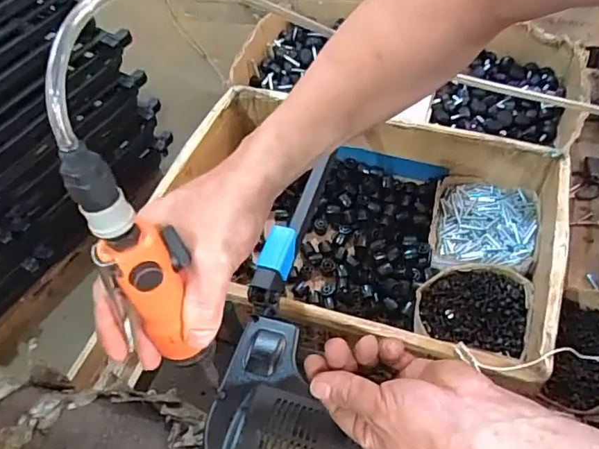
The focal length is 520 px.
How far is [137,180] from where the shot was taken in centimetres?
175.6

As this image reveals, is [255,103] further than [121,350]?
Yes

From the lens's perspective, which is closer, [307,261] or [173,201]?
[173,201]

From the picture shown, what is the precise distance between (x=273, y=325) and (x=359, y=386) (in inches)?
5.57

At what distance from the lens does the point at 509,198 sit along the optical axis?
2.508 feet

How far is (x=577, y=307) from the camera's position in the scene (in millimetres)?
729

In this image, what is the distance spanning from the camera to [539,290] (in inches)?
25.64

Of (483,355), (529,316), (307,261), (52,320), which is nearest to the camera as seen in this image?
(483,355)

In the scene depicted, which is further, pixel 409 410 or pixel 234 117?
pixel 234 117

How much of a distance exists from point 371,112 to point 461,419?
230mm

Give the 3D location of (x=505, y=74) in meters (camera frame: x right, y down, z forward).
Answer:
(0.387, -0.281, 0.946)

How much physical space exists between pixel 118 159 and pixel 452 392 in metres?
1.53

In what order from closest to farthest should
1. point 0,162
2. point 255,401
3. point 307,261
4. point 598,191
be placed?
point 255,401
point 307,261
point 598,191
point 0,162

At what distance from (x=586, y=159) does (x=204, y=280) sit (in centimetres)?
85.8

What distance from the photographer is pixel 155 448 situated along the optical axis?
51.6 cm

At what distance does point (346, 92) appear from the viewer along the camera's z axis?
38.1 centimetres

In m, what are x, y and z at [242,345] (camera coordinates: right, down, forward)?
(-0.055, 0.118, 0.519)

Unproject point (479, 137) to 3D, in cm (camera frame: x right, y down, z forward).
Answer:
(25.7, -12.4, 72.0)

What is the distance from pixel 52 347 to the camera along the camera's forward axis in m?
1.63

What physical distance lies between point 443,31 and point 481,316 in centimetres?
43.0

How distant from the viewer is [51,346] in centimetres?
162.1

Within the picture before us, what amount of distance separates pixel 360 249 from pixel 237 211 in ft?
1.56

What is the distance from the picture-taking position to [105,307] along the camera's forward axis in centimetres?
36.0
